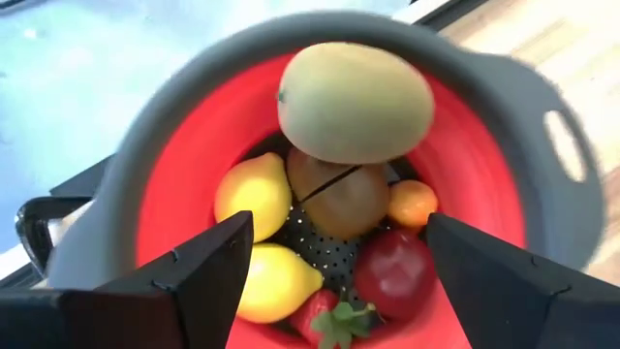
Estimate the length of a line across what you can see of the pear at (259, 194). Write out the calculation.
True span: about 4.0 cm
Endpoints: (225, 176), (288, 211)
Apparent span = sqrt((288 - 225)^2 + (211 - 176)^2) = 72 px
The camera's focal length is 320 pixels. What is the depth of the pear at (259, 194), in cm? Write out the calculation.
Distance from the camera = focal length * true span / apparent span = 320 * 4.0 / 72 = 17.8 cm
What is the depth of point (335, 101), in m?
0.126
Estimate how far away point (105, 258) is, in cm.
12.8
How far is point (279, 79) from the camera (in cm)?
15.4
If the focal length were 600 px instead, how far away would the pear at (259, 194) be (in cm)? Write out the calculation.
Distance from the camera = focal length * true span / apparent span = 600 * 4.0 / 72 = 33.3 cm
